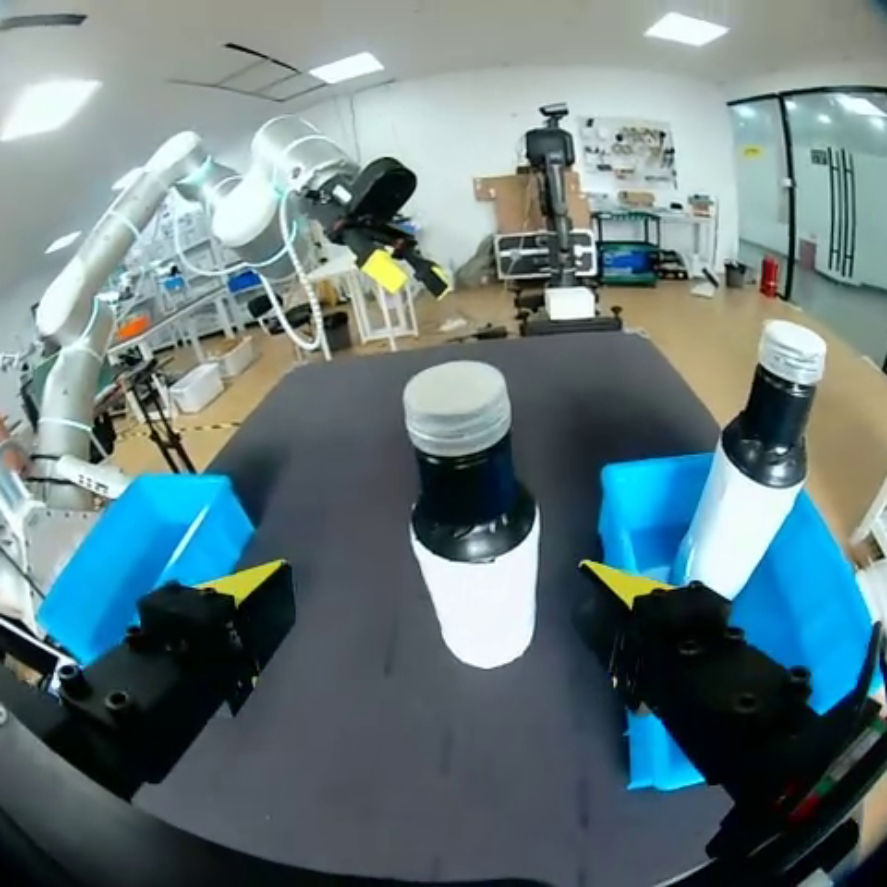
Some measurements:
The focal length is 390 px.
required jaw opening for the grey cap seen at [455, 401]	1.5 in
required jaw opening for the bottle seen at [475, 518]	2.3 in
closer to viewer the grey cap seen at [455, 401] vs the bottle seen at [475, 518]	the grey cap
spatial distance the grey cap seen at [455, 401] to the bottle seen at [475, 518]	2.0 in
